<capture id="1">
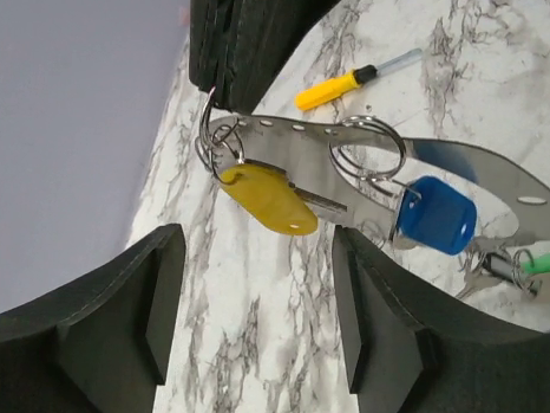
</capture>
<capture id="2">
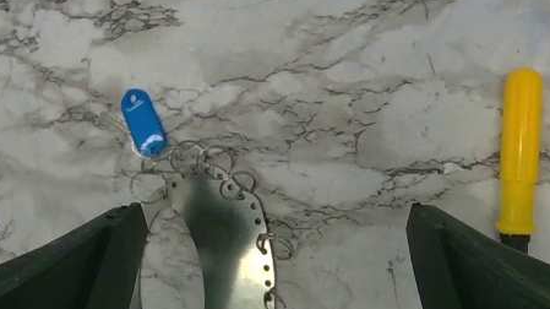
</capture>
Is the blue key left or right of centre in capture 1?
right
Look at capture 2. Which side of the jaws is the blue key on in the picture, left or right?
left
